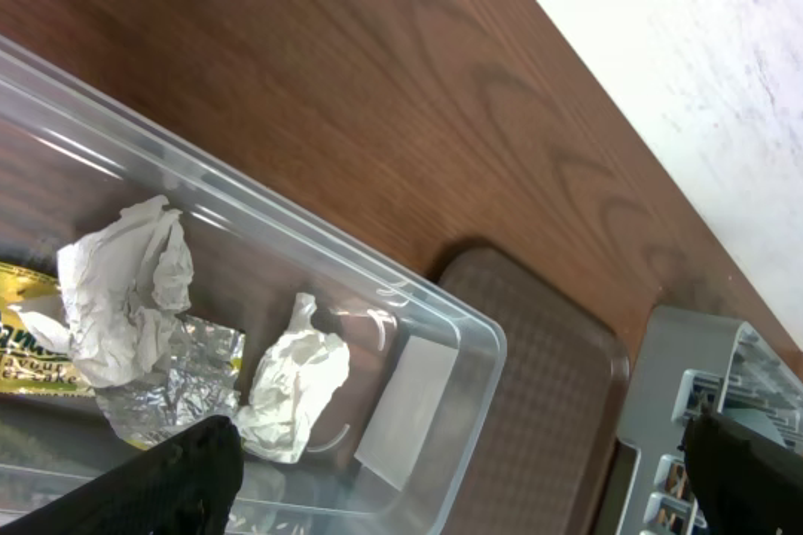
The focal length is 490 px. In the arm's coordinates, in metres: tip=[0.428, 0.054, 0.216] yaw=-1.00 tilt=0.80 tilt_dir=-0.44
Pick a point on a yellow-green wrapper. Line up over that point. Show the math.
Yellow-green wrapper: pixel (21, 369)
Going straight down, the gripper lands at: (193, 310)
Gap right in the image ≈ -0.068 m
Gap up in the image ≈ -0.021 m
Image right, in the arm's axes = (cos(yaw), sin(yaw)) = (cos(-1.00), sin(-1.00)) = (0.540, -0.841)
Image up, in the arm's axes = (-sin(yaw), cos(yaw)) = (0.841, 0.540)
Move = gap right × image right + gap up × image up = -0.068 × (0.540, -0.841) + (-0.021) × (0.841, 0.540) = (-0.054, 0.046) m
Target = tip + move = (0.428, 0.054) + (-0.054, 0.046) = (0.374, 0.100) m
Length of the move = √((-0.054)² + 0.046²) = 0.071 m
Already lined up (within 0.02 m)? 0.071 ≥ 0.02, so no
